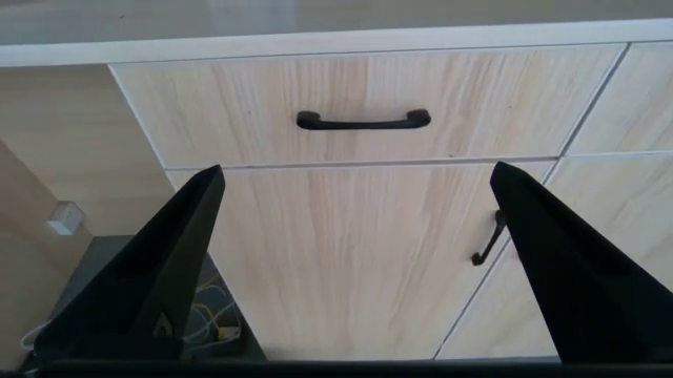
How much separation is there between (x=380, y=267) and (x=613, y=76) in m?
0.421

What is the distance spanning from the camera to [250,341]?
110.7 cm

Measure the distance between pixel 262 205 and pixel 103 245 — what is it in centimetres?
116.6

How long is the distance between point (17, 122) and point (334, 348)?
3.521 feet

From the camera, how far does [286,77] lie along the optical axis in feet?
1.128

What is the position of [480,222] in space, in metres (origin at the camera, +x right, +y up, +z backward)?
(0.224, -0.050, -0.525)

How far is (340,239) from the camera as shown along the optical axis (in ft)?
1.796

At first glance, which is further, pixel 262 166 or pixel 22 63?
pixel 262 166

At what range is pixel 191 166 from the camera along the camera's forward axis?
435 millimetres

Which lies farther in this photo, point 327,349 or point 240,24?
point 327,349

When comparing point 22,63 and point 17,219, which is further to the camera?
point 17,219

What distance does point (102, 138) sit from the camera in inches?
39.47

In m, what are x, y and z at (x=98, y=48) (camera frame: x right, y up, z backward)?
(-0.212, 0.127, -0.309)

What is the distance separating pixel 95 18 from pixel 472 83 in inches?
15.61

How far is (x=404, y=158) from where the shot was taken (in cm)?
45.2

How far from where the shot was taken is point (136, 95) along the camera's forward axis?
348 millimetres

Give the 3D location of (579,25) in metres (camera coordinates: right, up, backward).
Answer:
(0.238, 0.158, -0.328)

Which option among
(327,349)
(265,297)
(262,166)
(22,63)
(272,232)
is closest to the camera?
(22,63)

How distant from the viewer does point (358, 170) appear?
17.47 inches

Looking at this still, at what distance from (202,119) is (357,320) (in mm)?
570

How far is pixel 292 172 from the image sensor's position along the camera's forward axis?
0.440 m

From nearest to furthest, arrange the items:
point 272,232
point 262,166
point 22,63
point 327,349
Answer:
point 22,63 < point 262,166 < point 272,232 < point 327,349

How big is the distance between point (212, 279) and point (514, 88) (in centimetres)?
113.6
